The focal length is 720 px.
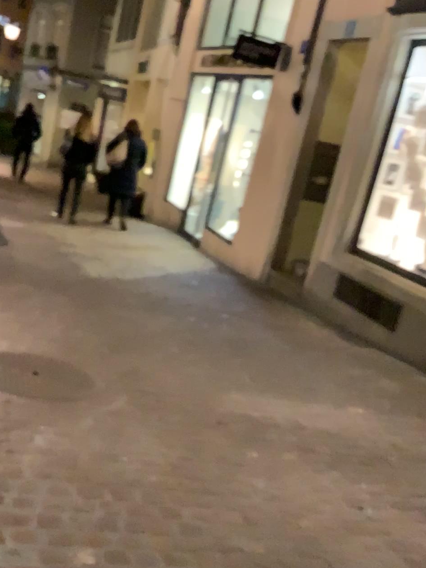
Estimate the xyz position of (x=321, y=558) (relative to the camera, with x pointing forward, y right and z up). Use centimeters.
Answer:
(245, 37, -93)

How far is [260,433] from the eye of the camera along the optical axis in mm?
3554

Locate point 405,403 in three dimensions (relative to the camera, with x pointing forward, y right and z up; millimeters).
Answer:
(4573, 1201, -746)

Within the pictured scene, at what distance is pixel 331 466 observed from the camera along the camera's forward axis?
332 cm

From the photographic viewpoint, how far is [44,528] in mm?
2222

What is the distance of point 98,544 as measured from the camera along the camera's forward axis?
7.23 ft

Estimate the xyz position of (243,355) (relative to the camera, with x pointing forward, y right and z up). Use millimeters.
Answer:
(4921, 209, -490)

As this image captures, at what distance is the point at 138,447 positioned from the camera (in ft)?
9.96

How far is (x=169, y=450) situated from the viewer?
3.08m

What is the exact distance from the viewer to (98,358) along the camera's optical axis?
4113mm

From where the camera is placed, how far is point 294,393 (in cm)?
433

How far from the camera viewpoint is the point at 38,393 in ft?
11.0
